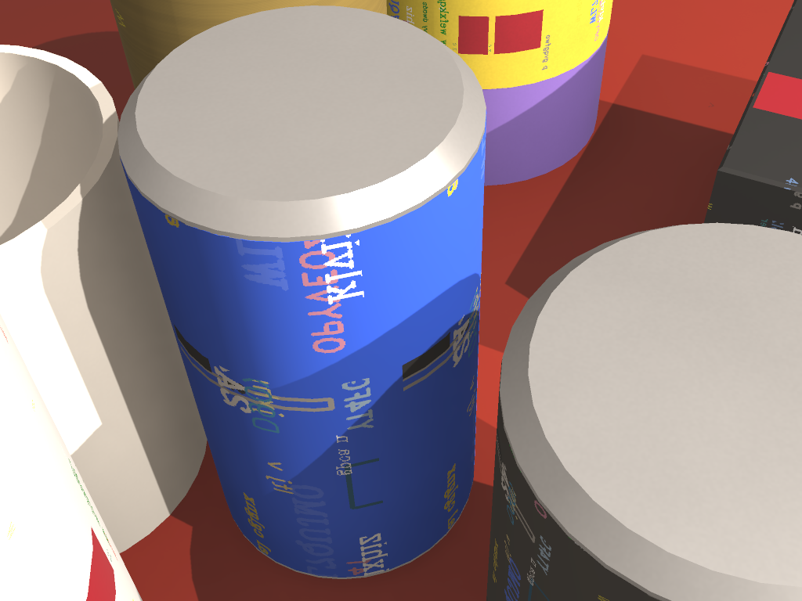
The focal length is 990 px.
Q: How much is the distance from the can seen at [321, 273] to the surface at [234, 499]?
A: 93 millimeters
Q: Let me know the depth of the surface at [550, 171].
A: 346 millimeters
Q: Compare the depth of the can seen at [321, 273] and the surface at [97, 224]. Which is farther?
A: the surface at [97, 224]
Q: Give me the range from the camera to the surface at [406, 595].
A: 241 millimeters
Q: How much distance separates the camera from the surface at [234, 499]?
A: 235 millimeters
